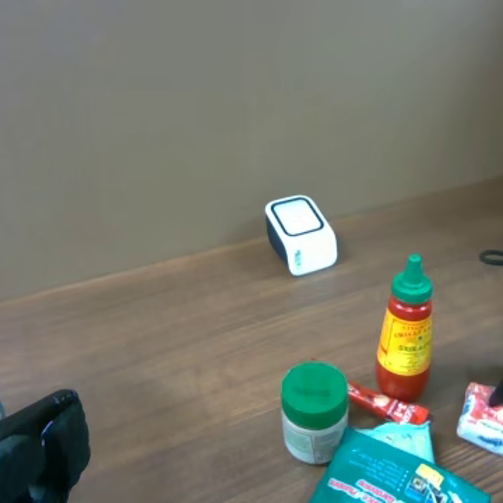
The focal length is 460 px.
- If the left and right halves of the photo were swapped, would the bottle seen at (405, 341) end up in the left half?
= yes
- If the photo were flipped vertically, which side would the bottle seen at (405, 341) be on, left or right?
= right
